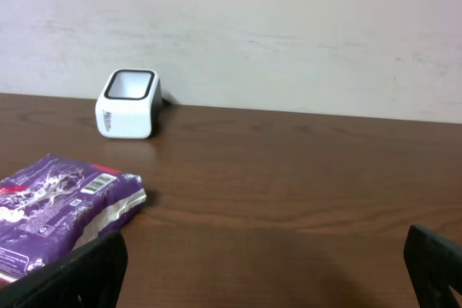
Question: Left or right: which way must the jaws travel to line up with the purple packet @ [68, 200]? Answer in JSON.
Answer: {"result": "left"}

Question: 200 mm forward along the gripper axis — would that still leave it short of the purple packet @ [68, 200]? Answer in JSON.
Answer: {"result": false}

